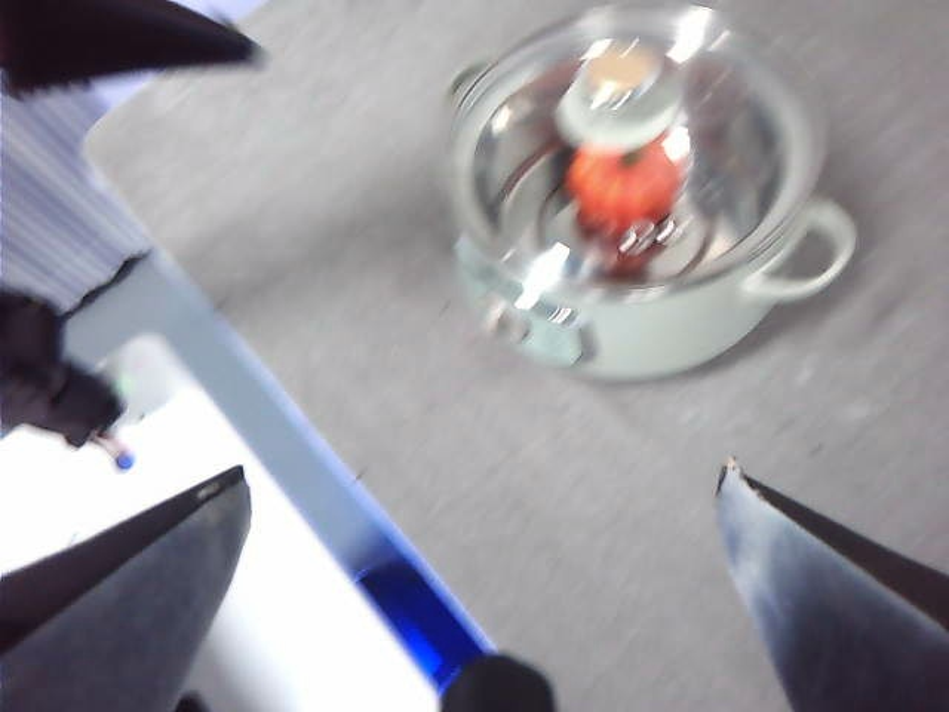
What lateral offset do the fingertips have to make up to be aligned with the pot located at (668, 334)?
right: 11.6 centimetres
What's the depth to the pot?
approximately 42.5 centimetres
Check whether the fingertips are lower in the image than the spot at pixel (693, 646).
no
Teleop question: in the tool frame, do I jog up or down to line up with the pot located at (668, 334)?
down
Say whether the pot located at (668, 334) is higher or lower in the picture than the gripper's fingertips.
higher
